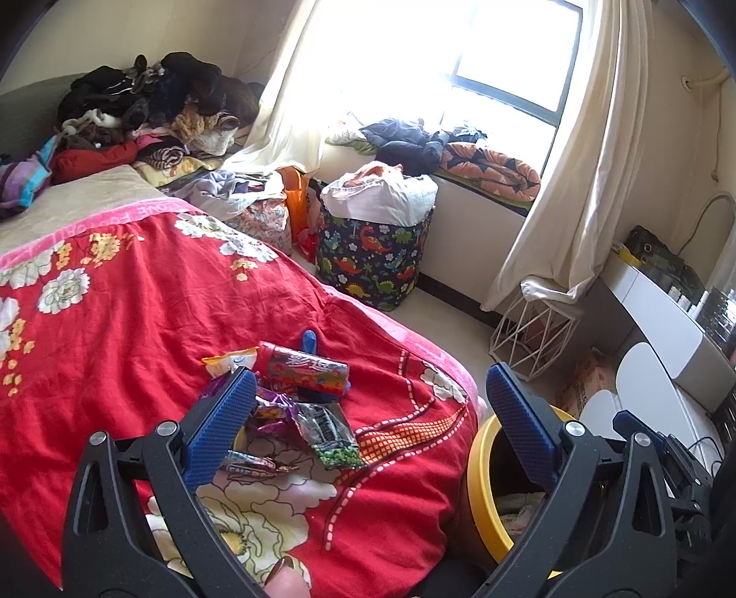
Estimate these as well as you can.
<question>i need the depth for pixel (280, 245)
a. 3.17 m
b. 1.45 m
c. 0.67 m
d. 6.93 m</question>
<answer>b</answer>
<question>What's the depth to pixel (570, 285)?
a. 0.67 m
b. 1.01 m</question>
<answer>b</answer>
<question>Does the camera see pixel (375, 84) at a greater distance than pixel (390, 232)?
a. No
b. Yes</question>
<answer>b</answer>
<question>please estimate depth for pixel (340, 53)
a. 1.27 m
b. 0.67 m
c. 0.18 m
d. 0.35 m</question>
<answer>a</answer>
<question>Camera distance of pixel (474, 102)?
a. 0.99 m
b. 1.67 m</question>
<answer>b</answer>
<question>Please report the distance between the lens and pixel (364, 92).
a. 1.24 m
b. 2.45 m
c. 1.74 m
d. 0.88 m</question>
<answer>c</answer>
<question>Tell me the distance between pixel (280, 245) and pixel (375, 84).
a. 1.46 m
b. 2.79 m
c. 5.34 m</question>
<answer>a</answer>
